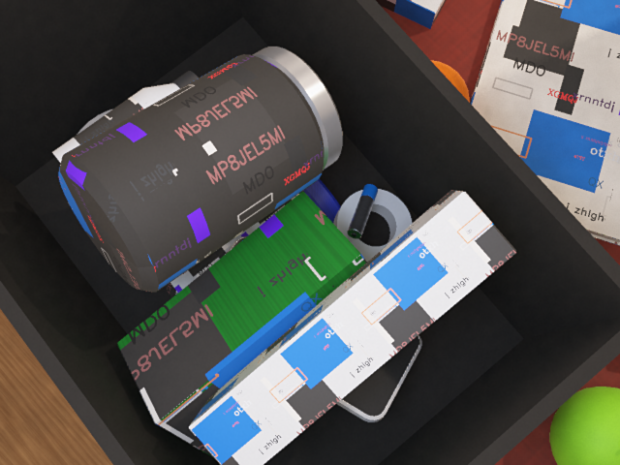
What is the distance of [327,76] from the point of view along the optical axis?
1.795ft

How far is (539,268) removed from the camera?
0.448 m

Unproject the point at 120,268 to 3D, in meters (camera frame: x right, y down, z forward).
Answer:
(-0.103, 0.020, 0.394)

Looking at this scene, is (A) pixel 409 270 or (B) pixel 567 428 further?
(B) pixel 567 428

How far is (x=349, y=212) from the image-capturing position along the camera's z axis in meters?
0.526

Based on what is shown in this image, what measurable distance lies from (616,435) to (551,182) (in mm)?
204

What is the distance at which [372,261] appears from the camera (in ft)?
1.298

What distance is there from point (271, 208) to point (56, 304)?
5.97 inches

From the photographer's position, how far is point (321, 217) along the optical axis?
445mm

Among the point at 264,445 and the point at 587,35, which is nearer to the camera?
the point at 264,445

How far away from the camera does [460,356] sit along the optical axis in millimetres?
578

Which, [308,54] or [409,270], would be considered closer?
[409,270]

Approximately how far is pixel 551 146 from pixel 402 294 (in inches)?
11.87

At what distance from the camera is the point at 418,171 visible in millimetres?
518

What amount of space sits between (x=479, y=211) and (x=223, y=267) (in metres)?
0.173

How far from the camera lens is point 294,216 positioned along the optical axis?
0.455 metres

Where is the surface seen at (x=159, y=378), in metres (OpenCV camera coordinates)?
(-0.089, 0.086, 0.430)
